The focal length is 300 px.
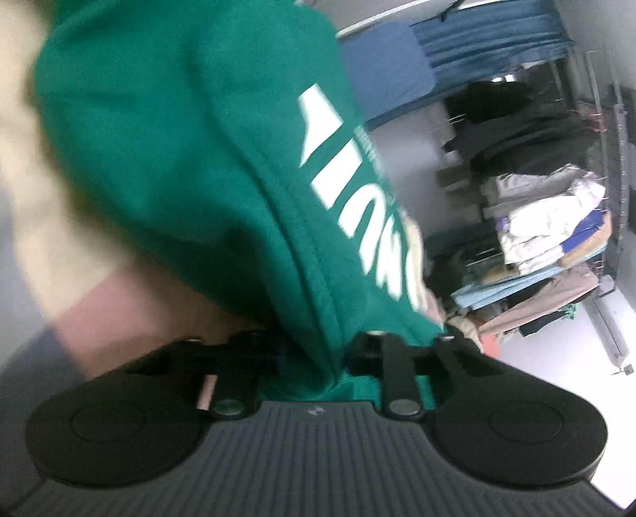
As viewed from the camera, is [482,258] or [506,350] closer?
[482,258]

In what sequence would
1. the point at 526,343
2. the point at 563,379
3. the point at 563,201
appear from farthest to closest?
1. the point at 526,343
2. the point at 563,379
3. the point at 563,201

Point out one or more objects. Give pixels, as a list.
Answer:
- green sweatshirt (190, 158)

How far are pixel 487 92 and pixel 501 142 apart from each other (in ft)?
1.74

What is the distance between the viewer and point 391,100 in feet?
4.08

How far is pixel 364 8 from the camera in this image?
3.194 ft

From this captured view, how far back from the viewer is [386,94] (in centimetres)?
122.8

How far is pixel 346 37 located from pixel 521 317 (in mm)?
2025

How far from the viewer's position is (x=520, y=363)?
6.782 ft

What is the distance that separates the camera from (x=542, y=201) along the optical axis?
4.107ft

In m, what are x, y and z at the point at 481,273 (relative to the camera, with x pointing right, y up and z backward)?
(1.074, -0.142, -1.800)

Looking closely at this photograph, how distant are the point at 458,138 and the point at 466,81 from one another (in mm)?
844

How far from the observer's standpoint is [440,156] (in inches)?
85.73

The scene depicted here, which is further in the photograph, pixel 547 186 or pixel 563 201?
pixel 547 186

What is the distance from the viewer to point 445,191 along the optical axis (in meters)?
2.02

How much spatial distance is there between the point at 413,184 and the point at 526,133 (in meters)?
1.21

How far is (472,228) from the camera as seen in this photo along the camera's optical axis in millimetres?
2387

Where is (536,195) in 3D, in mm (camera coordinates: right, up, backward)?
(1306, 342, -1459)
